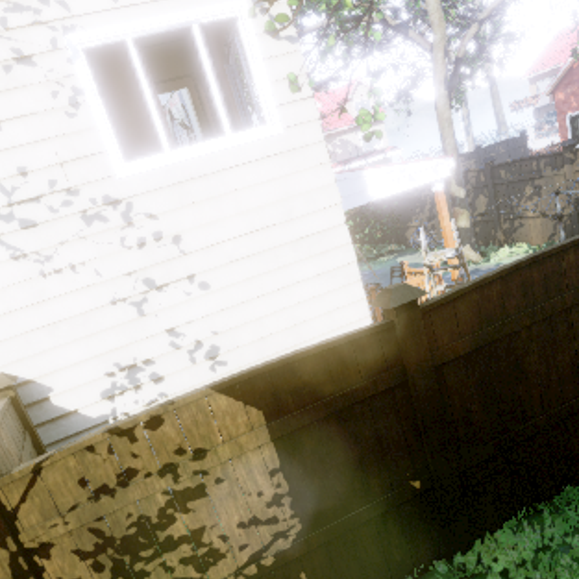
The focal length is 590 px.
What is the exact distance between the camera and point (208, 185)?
23.7ft

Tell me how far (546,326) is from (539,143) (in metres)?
51.1

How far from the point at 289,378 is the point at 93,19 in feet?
14.9

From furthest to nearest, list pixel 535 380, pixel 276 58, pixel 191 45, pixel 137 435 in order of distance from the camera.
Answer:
pixel 191 45 > pixel 276 58 > pixel 535 380 > pixel 137 435

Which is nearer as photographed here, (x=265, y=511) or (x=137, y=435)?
(x=137, y=435)

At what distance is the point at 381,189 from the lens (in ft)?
33.7

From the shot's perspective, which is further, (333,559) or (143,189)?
(143,189)

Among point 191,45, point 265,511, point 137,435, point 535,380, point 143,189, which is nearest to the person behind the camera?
point 137,435

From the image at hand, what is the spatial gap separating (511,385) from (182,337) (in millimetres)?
3859

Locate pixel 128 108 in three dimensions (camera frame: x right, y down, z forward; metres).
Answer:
(-2.41, -2.64, 9.82)

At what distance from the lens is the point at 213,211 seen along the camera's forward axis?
7.25m

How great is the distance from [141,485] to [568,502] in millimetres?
4013

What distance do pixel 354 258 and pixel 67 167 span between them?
3.49 metres

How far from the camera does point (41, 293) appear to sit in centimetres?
664

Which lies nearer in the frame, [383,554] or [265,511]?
[265,511]

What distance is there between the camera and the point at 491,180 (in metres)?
17.9

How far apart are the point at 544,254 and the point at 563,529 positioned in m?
2.46

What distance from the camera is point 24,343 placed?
21.6ft

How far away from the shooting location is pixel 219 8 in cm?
719

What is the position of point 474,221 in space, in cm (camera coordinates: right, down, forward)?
(588, -204, 1915)

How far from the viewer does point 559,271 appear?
5.22 meters

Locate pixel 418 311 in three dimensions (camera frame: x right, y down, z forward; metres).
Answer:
(1.03, 0.19, 4.67)

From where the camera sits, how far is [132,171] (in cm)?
692
